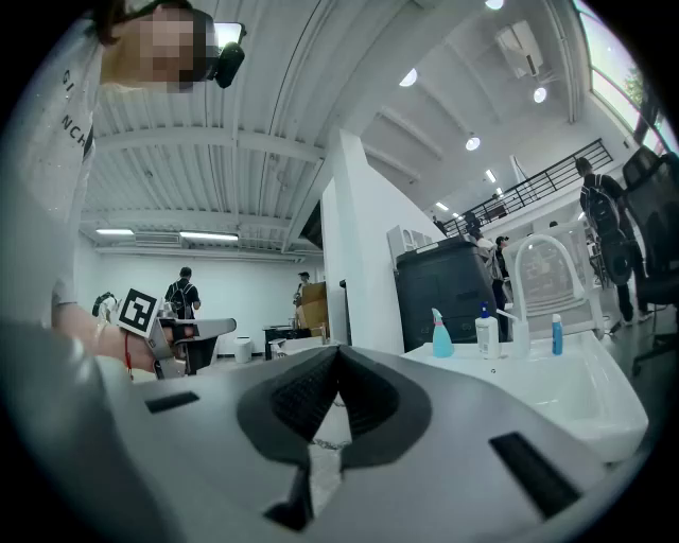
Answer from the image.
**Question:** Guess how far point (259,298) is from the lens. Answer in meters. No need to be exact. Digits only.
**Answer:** 3.63

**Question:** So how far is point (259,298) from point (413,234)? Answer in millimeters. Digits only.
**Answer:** 3576

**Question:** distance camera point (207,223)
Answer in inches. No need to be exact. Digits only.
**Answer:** 94

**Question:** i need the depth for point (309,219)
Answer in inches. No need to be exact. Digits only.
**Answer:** 109

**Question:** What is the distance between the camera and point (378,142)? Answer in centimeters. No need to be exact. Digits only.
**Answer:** 384

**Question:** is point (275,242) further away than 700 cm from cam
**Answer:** No.

